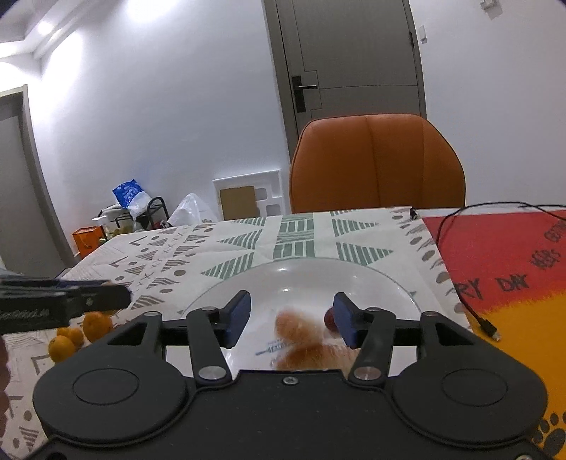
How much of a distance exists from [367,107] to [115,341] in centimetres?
163.7

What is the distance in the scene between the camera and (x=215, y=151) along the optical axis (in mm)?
1648

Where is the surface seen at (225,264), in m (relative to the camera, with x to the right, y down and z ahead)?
(-0.090, 0.042, 0.356)

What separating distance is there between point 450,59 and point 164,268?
1.39m

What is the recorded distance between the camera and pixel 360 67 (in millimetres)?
1297

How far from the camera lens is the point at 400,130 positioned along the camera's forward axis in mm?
640

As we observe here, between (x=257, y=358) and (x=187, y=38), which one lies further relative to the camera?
(x=187, y=38)

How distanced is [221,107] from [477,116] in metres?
1.44

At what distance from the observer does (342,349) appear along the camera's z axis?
0.605 ft

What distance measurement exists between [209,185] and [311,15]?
4.337ft

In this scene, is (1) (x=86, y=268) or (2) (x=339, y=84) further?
(2) (x=339, y=84)

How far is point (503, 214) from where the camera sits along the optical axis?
36.4 centimetres

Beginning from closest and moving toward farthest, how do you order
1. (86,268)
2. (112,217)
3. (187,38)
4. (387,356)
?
(387,356)
(86,268)
(187,38)
(112,217)

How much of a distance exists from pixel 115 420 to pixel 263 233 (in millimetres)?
393

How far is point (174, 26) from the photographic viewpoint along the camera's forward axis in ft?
4.09

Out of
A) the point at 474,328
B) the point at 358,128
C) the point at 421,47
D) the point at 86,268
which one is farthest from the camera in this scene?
the point at 421,47

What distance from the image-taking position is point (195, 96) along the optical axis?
1485mm

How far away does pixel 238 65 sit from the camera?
4.501ft

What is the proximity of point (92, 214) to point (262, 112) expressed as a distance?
1.87m

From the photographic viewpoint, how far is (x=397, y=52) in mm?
1214

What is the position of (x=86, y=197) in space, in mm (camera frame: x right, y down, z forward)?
(-1931, -345, 1929)

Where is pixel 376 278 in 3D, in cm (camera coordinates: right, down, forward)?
(7.8, 4.0, 23.0)
